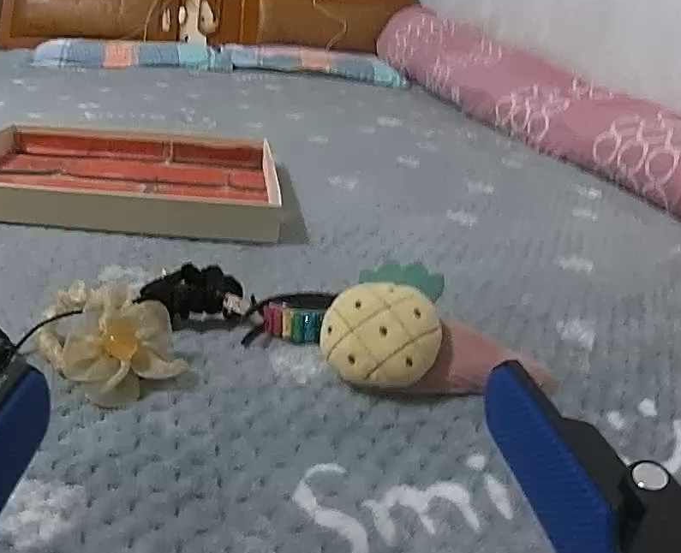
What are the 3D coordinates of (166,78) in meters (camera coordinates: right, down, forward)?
(-0.458, -0.526, 1.282)

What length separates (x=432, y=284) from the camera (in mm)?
281

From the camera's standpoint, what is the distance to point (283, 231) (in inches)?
17.89

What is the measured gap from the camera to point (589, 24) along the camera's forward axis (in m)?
1.106

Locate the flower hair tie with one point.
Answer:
(114, 338)

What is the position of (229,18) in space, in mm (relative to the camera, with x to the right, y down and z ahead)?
(-420, -1010, 1863)

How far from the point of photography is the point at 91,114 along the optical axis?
811mm

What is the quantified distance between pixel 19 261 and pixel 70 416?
181mm

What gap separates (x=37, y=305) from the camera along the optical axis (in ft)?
0.961

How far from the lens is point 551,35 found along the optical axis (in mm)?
1261

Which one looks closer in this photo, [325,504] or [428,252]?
[325,504]

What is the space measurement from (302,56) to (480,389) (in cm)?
163.5

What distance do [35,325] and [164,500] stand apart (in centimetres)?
15.6

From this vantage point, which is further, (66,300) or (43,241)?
(43,241)

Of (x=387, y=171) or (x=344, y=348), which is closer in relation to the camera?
(x=344, y=348)

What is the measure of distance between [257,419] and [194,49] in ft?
5.187

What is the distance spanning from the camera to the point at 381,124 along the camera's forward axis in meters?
0.999

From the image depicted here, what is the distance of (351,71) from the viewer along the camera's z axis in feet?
5.471
